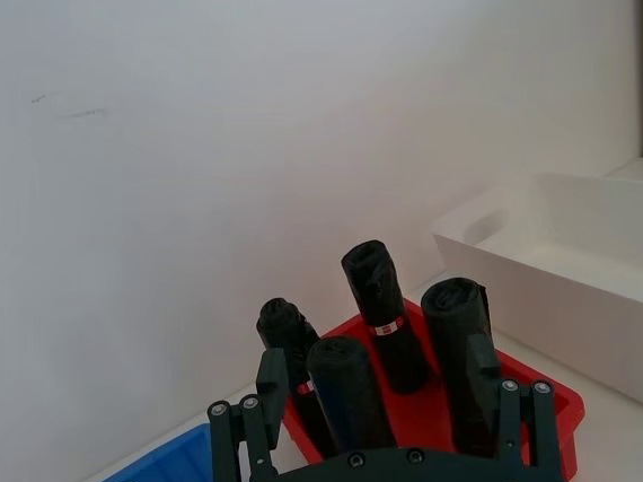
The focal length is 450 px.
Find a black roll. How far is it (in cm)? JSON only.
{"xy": [368, 264], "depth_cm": 39.5}
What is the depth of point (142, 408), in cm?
48.4
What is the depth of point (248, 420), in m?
0.151
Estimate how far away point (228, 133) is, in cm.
48.0
